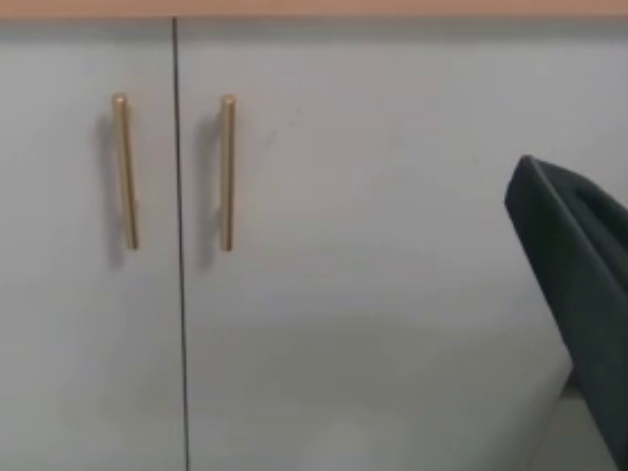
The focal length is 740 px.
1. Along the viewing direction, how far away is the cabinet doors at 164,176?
603 mm
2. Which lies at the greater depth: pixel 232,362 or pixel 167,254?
Pixel 232,362
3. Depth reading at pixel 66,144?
571 mm
